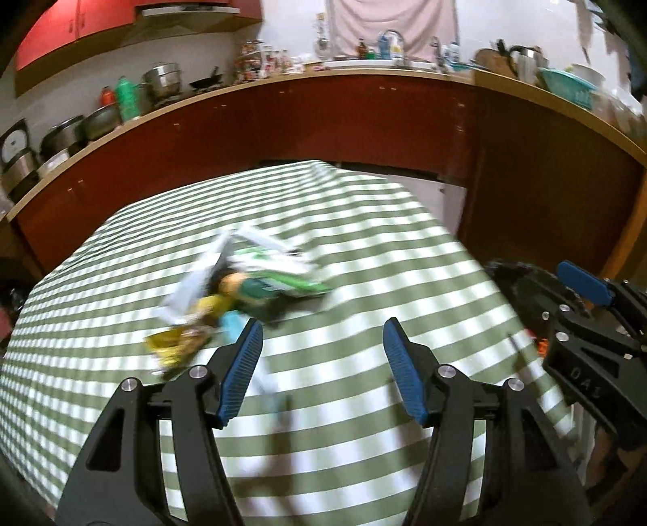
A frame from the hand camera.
**distance camera the striped tablecloth at 364,465
Roughly is fine. Tell me briefly.**
It's 106 millimeters away.

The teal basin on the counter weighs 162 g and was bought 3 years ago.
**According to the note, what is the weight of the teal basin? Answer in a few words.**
162 g

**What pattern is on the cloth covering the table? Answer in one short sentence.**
It has a green and white checked pattern.

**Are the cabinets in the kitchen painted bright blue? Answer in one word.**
No

**How far apart are the striped tablecloth at 364,465 and the spot at 377,416 in real space, point to point? Roughly is fine. Tell me briefly.**
About 33 millimeters apart.

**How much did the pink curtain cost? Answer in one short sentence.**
The photo can't show what the curtain cost.

**Does the spot at 242,161 lie farther from the camera than the spot at 227,178?**
yes

